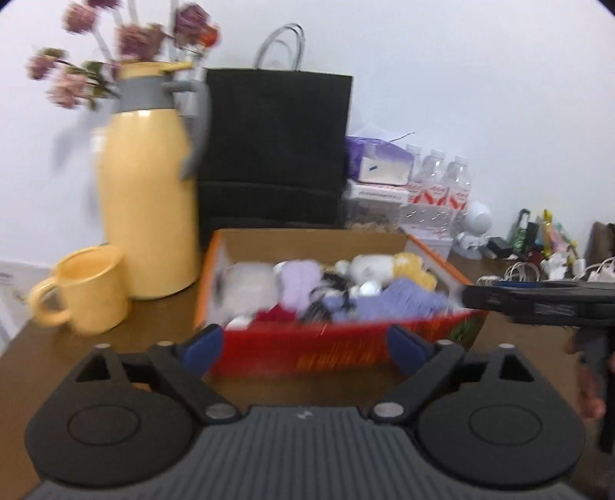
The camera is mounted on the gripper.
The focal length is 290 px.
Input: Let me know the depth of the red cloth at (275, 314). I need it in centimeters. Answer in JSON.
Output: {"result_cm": 31.3}
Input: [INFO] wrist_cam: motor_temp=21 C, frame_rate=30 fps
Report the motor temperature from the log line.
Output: The motor temperature is 21 C.
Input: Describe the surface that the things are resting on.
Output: They are on a dark brown tabletop in front of a pale wall.
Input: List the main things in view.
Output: Jug, mug, flowers, black bag, open box, bottles, gripper
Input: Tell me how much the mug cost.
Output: Can't tell from the photo
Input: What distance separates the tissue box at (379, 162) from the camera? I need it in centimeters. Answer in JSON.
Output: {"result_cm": 43.4}
